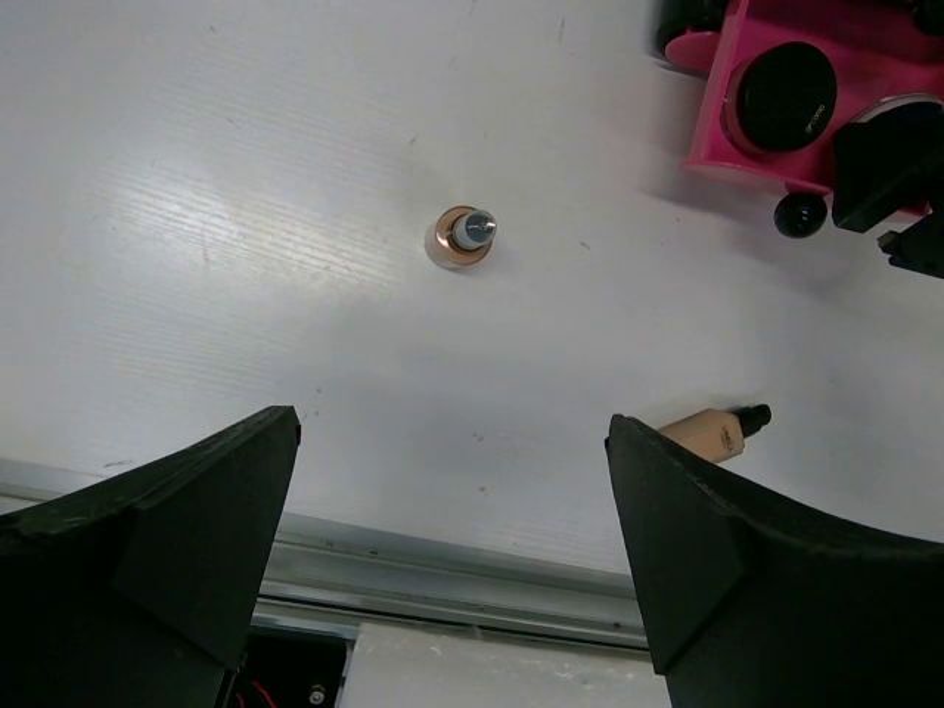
Which way is the metal rail at column 488, row 568 from the fingertips, left or right, and how far (m)? Answer: Right: 0.018 meters.
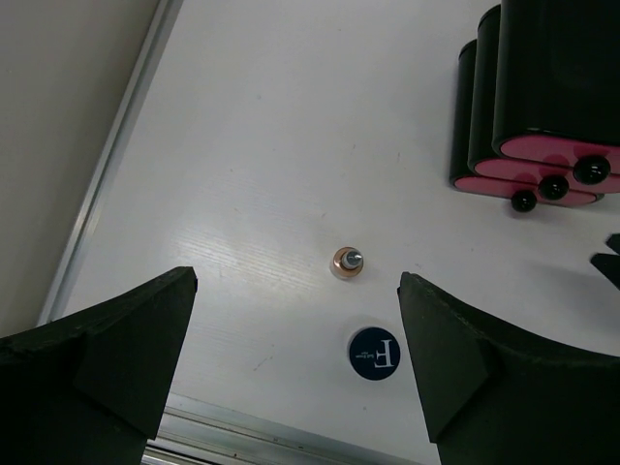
Which way is the upright bottle from the fingertips, left or right, and how far (m)? Answer: Right: 0.046 meters.
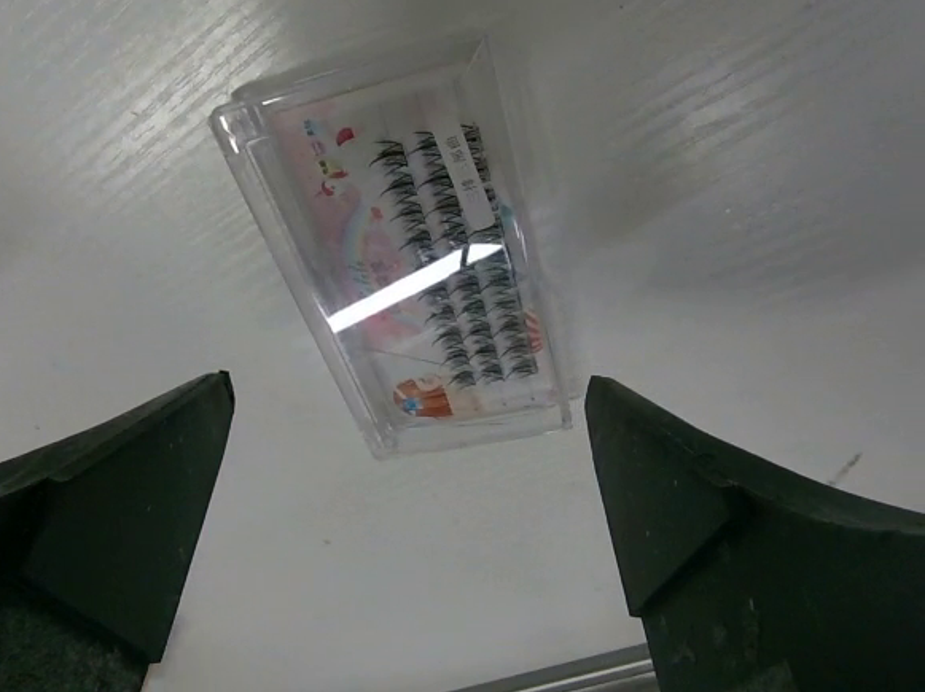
Which way is the sachet from the fingertips, left or right, and how far (m)? Answer: Left: 0.002 meters.
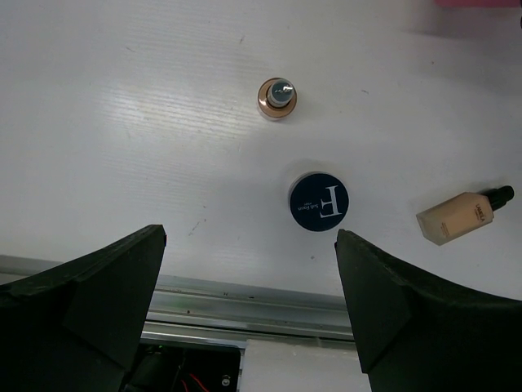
Which way is the upright beige bottle from the fingertips, left or right, and how far (m)? Answer: Right: 0.018 meters.
